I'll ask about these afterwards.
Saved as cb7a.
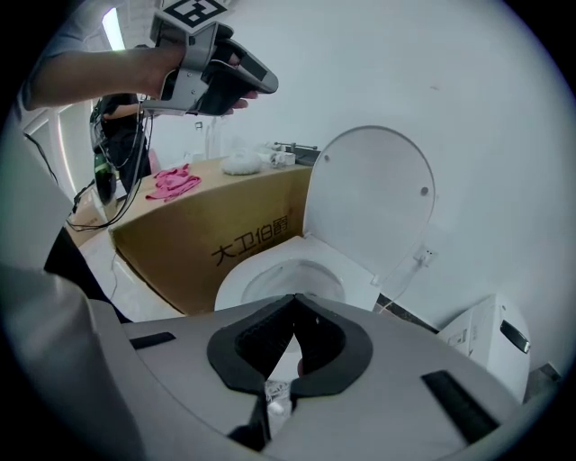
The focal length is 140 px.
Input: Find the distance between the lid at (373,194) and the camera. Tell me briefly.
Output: Around 0.319 m.
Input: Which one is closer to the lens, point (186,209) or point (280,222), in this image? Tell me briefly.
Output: Looks like point (186,209).
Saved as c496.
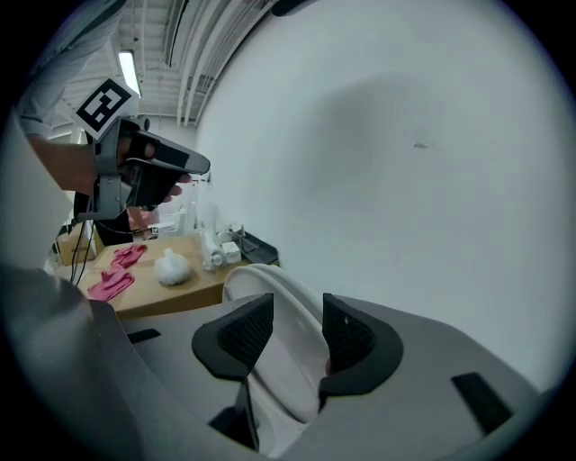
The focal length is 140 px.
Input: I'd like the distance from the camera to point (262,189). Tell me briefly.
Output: Around 0.544 m.
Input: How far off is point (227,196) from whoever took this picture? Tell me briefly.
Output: 0.868 m or so.
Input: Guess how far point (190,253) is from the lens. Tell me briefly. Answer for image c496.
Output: It's 0.521 m away.
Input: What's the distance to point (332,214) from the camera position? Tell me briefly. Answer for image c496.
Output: Maybe 0.322 m.
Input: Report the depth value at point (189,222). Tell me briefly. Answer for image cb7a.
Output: Approximately 0.303 m.
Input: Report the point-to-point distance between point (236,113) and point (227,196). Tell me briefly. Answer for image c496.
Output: About 0.569 m apart.
